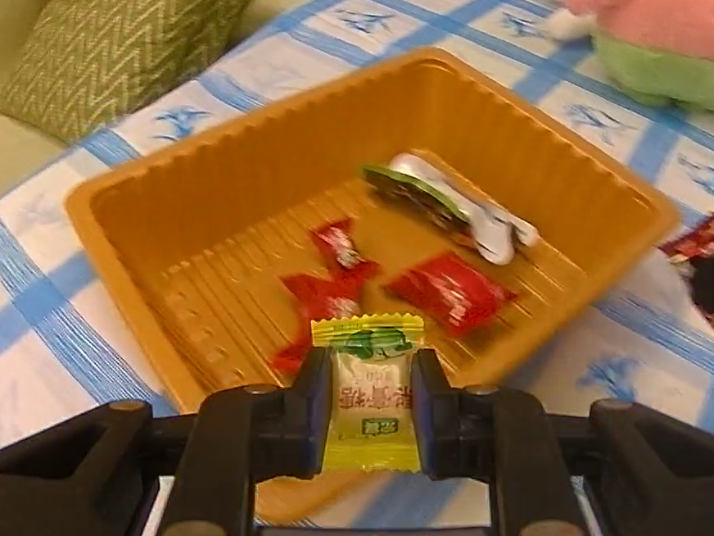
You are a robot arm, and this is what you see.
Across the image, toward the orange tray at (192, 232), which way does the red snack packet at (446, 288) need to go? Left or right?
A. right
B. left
B. left
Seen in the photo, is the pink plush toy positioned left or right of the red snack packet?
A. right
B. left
A. right
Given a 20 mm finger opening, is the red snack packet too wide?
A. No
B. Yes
B. Yes
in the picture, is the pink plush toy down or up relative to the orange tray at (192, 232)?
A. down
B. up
B. up
